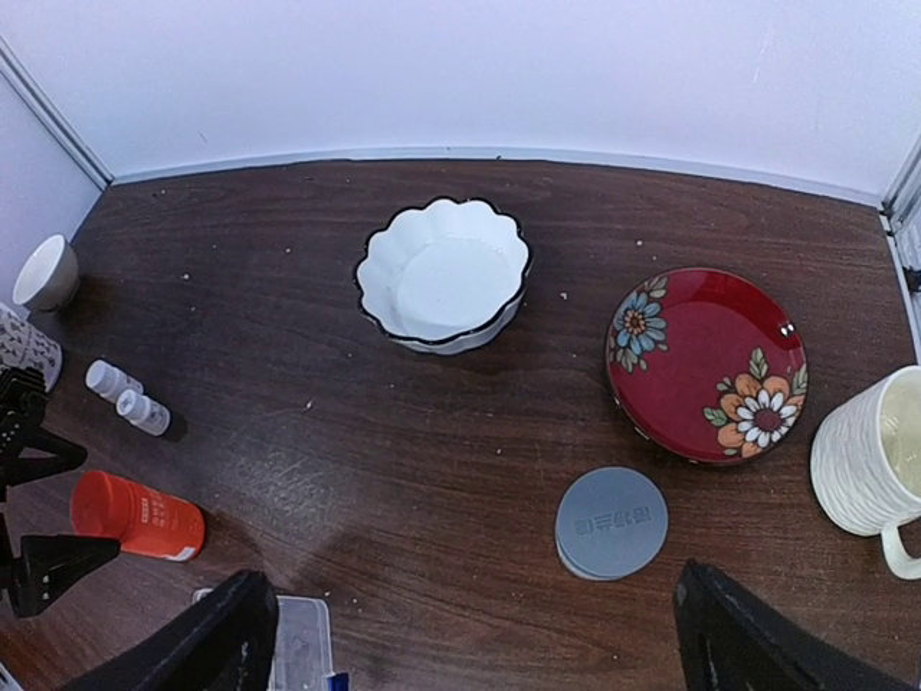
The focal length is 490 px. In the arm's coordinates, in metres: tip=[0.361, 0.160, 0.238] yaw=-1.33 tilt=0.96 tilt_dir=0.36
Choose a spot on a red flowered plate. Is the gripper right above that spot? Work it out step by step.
Red flowered plate: pixel (705, 353)
Spot straight below the gripper: (534, 603)
Gap right in the image ≈ 0.140 m
Gap up in the image ≈ 0.164 m
Image right, in the arm's axes = (cos(yaw), sin(yaw)) = (cos(-1.33), sin(-1.33)) = (0.238, -0.971)
Image up, in the arm's axes = (-sin(yaw), cos(yaw)) = (0.971, 0.238)
Move = gap right × image right + gap up × image up = 0.140 × (0.238, -0.971) + 0.164 × (0.971, 0.238) = (0.193, -0.097) m
Goal = tip + move = (0.361, 0.160) + (0.193, -0.097) = (0.554, 0.063) m
Length of the move = √(0.193² + (-0.097)²) = 0.216 m
Lined up (within 0.02 m)? 0.216 ≥ 0.02, so no
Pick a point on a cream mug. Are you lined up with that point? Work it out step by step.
Cream mug: pixel (868, 442)
Spot straight below the gripper: (534, 603)
Gap right in the image ≈ 0.213 m
Gap up in the image ≈ 0.059 m
Image right, in the arm's axes = (cos(yaw), sin(yaw)) = (cos(-1.33), sin(-1.33)) = (0.238, -0.971)
Image up, in the arm's axes = (-sin(yaw), cos(yaw)) = (0.971, 0.238)
Move = gap right × image right + gap up × image up = 0.213 × (0.238, -0.971) + 0.059 × (0.971, 0.238) = (0.108, -0.193) m
Goal = tip + move = (0.361, 0.160) + (0.108, -0.193) = (0.469, -0.033) m
Length of the move = √(0.108² + (-0.193)²) = 0.221 m
Lined up (within 0.02 m)? 0.221 ≥ 0.02, so no
